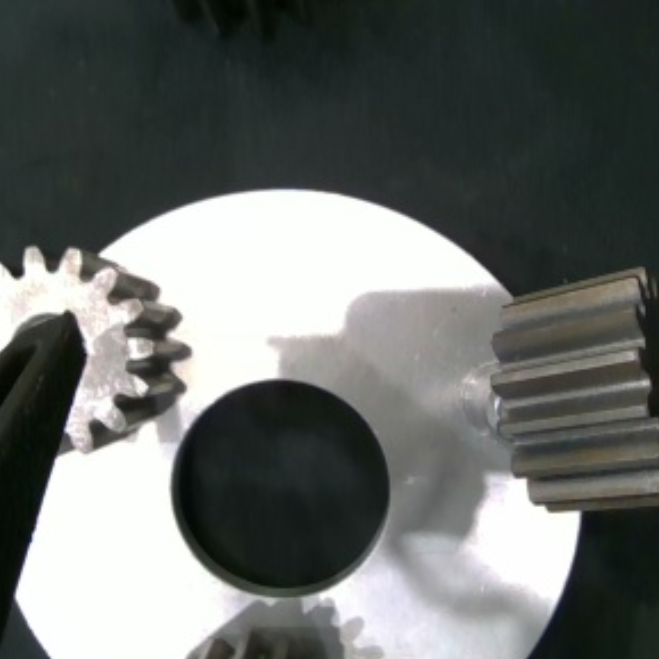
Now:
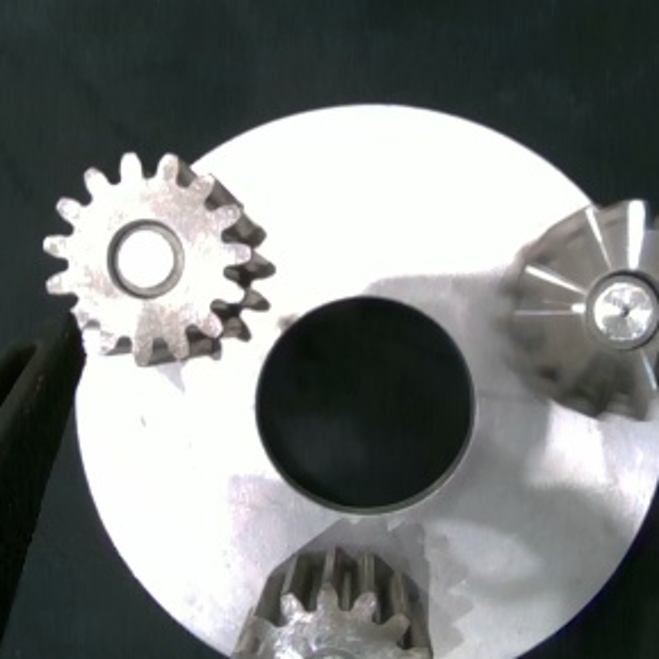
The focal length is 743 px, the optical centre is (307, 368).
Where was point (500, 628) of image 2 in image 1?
out of view
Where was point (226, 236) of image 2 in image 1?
[131, 328]
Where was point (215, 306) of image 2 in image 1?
[118, 399]
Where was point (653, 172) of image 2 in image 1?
[543, 253]
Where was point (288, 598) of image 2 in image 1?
out of view
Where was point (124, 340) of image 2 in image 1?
hidden
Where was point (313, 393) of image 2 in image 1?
[227, 476]
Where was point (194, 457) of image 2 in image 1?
[108, 546]
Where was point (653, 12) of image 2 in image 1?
[544, 92]
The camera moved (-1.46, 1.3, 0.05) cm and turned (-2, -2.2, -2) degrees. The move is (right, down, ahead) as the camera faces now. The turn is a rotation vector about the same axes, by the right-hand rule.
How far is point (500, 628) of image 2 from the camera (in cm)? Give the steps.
Match in image 1: out of view, so can't triangulate
Depth ≈ 17.2 cm
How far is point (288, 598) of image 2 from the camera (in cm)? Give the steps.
Match in image 1: out of view, so can't triangulate
Depth ≈ 15.0 cm
